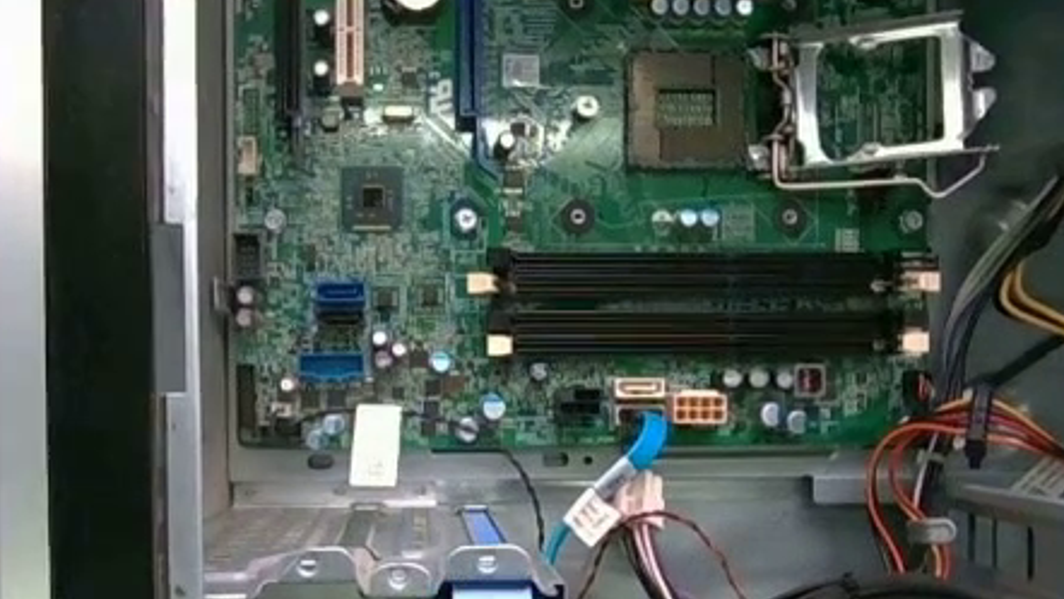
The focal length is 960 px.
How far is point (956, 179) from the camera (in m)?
0.319
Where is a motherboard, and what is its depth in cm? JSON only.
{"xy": [528, 222], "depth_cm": 33.2}
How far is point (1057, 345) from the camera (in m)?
0.347
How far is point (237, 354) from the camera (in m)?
0.327
